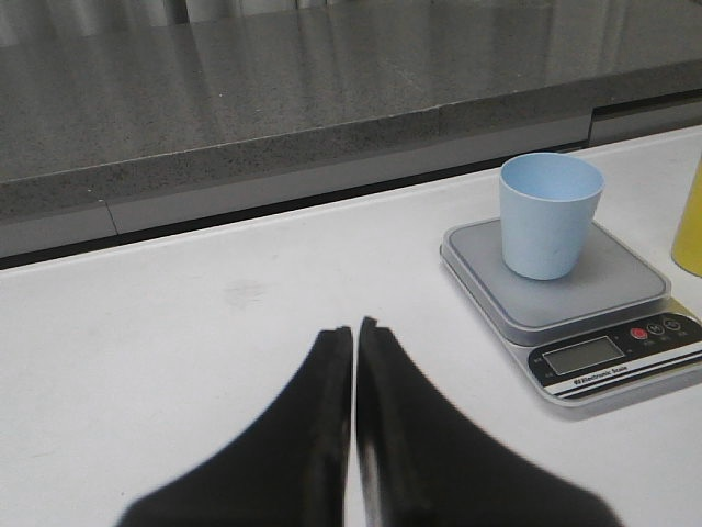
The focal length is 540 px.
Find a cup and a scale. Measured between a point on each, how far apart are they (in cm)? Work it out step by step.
Cup: at (538, 200), depth ≈ 38.4 cm
Scale: at (600, 332), depth ≈ 40.8 cm
Gap in the image plane ≈ 11.2 cm
Depth gap = 40.8 − 38.4 = 2.4 cm
Straight-line distance = √(gap in the image plane² + depth gap²) = √(11.2² + 2.4²) = 11.5 cm
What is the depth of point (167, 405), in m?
0.407
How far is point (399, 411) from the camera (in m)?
0.080
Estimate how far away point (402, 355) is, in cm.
10.4
